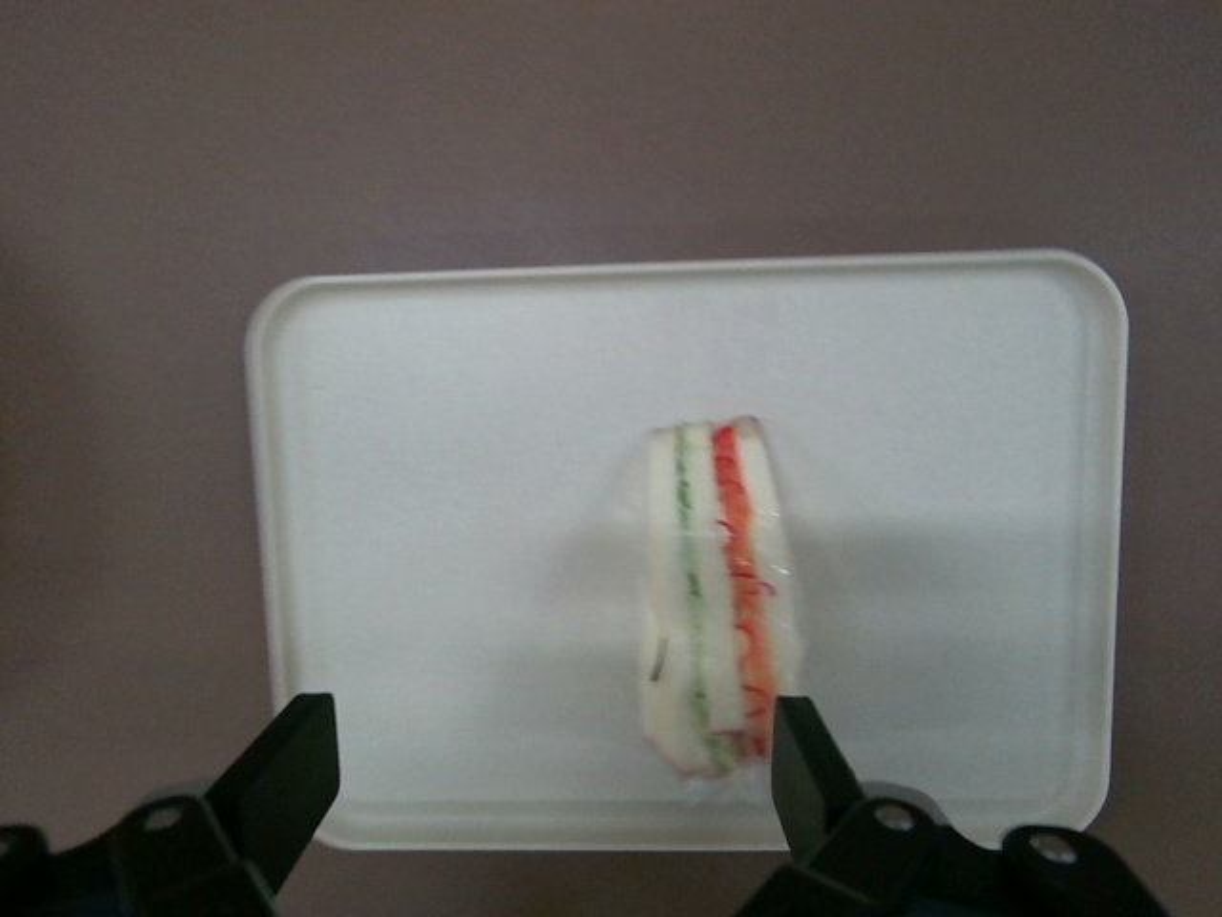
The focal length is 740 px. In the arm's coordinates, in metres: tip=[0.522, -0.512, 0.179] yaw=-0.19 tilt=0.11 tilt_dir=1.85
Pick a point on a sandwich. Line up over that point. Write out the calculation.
Sandwich: at (716, 602)
Going straight down, the gripper lands at: (606, 556)
Offset right in the image ~ 0.045 m
Offset up in the image ~ -0.009 m
Image right, in the arm's axes = (cos(yaw), sin(yaw)) = (cos(-0.19), sin(-0.19)) = (0.982, -0.189)
Image up, in the arm's axes = (-sin(yaw), cos(yaw)) = (0.189, 0.982)
Move = offset right * image right + offset up * image up = 0.045 * (0.982, -0.189) + (-0.009) * (0.189, 0.982) = (0.042, -0.017) m
Goal = tip + move = (0.522, -0.512) + (0.042, -0.017) = (0.564, -0.529) m
Distance to move = sqrt(0.042**2 + (-0.017)**2) = 0.045 m
Lined up before the move (within 0.02 m)? 0.045 >= 0.02, so no
